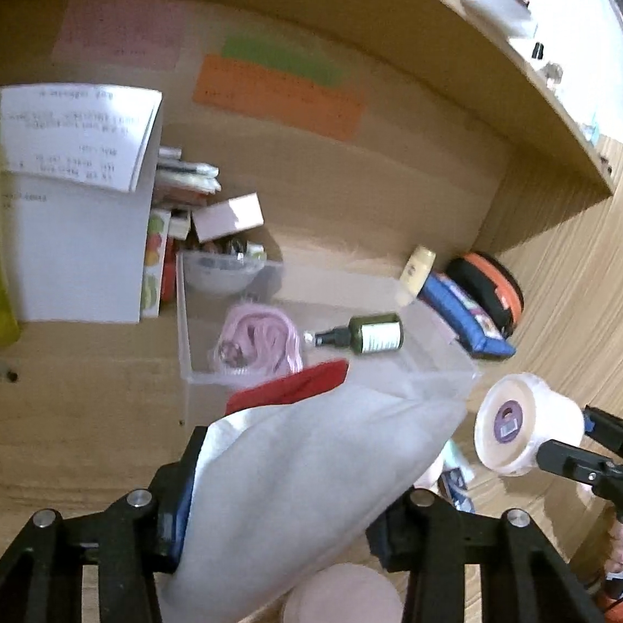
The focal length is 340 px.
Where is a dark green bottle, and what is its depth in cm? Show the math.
Pixel: (368, 333)
Edge pixels: (307, 340), (402, 330)
Size in the image = √((402 − 307)² + (340 − 330)²) = 96 px
Real size ≈ 10.3 cm
Depth = focal length × real size ÷ size in the image = 340 × 10.3 ÷ 96 = 36.5 cm
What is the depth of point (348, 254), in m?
0.491
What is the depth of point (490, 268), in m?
0.449
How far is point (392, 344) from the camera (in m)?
0.341
